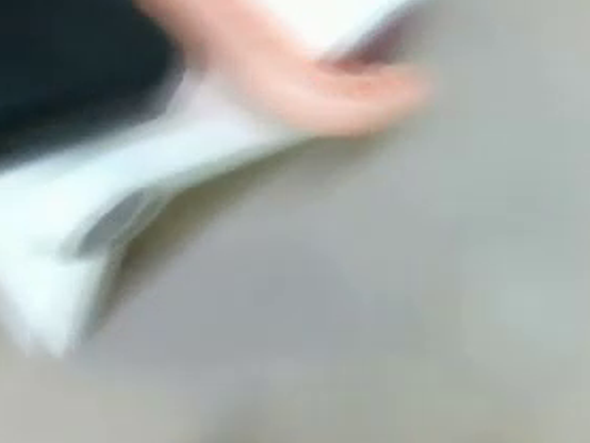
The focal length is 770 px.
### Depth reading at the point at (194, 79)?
Roughly 180 mm.

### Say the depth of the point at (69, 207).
Roughly 156 mm.

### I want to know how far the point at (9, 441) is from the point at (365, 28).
Roughly 177 mm.

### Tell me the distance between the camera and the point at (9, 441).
Roughly 244 mm.

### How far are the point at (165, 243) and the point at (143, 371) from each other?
Roughly 42 mm.

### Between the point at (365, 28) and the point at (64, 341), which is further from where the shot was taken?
The point at (64, 341).

